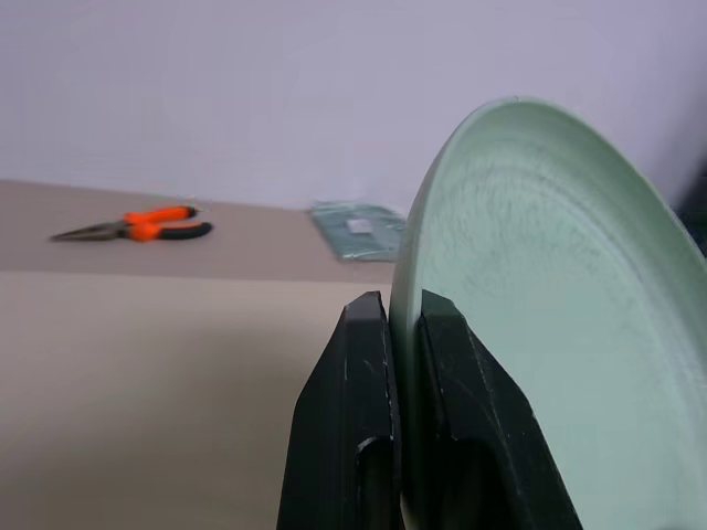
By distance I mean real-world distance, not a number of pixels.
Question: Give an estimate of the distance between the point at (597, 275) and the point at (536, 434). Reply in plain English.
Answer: The straight-line distance between the point at (597, 275) and the point at (536, 434) is 14.2 cm.

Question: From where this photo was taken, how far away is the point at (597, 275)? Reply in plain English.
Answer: The camera is separated from the point at (597, 275) by 18.1 cm.

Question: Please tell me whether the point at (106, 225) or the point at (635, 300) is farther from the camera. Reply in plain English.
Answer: Out of the point at (106, 225) and the point at (635, 300), the one further from the camera is the point at (106, 225).

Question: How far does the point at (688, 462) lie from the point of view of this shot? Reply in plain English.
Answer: The distance between the lens and the point at (688, 462) is 17.3 cm.

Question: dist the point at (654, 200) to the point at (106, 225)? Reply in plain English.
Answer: The 3D distance between the point at (654, 200) and the point at (106, 225) comes to 47.1 cm.

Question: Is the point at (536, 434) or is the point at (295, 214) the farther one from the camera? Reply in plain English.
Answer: Given the point at (536, 434) and the point at (295, 214), the farther one from the lens is the point at (295, 214).

